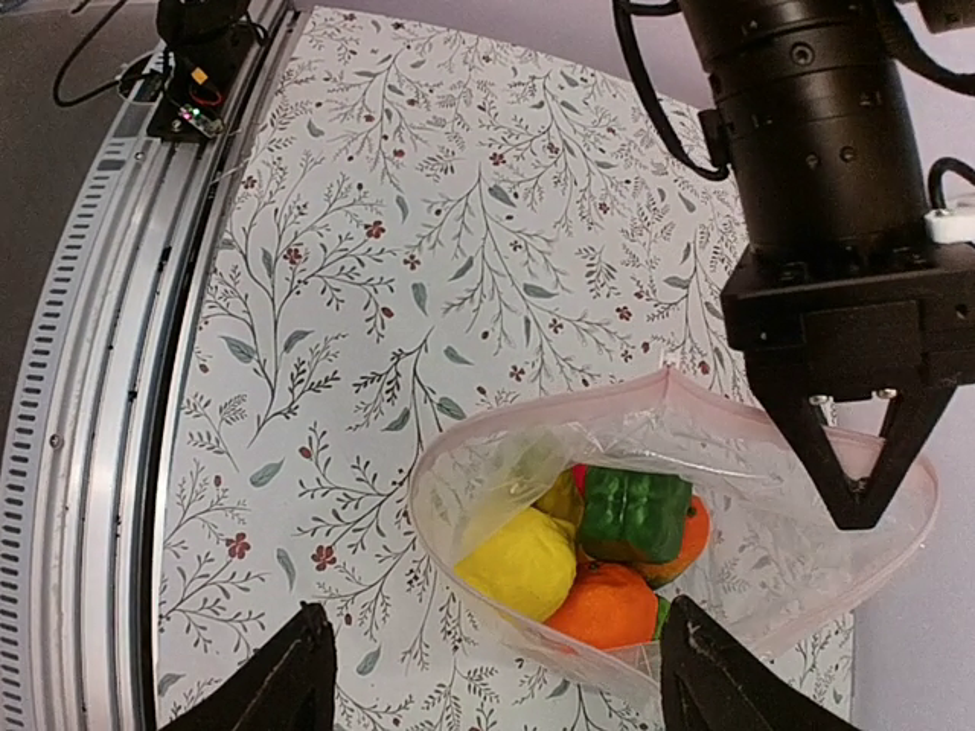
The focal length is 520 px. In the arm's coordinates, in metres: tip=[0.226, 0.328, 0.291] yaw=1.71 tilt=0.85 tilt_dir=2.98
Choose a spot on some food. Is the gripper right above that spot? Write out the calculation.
Food: pixel (523, 567)
Where the gripper would land: (372, 570)
Gap right in the picture: about 0.065 m
Gap up in the picture: about 0.006 m
Picture right, in the arm's axes = (cos(yaw), sin(yaw)) = (cos(1.71), sin(1.71)) = (-0.139, 0.990)
Picture up, in the arm's axes = (-sin(yaw), cos(yaw)) = (-0.990, -0.139)
Move = gap right * picture right + gap up * picture up = 0.065 * (-0.139, 0.990) + 0.006 * (-0.990, -0.139) = (-0.015, 0.064) m
Goal = tip + move = (0.226, 0.328) + (-0.015, 0.064) = (0.211, 0.392) m
Length of the move = sqrt((-0.015)^2 + 0.064^2) = 0.066 m
Lined up (within 0.02 m)? 0.066 >= 0.02, so no
